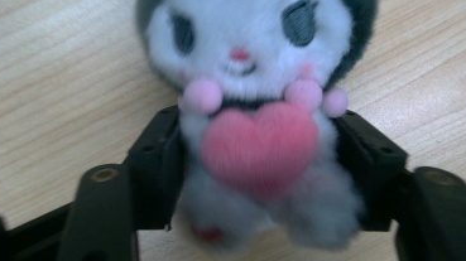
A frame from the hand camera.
Input: Suppose the fingers open to 1 cm. Is the pink heart narrow enough to slip between them? Return a boolean.
Output: False
Input: which way does the pink heart move in the image to get to the plush toy, up or down?
Output: Up
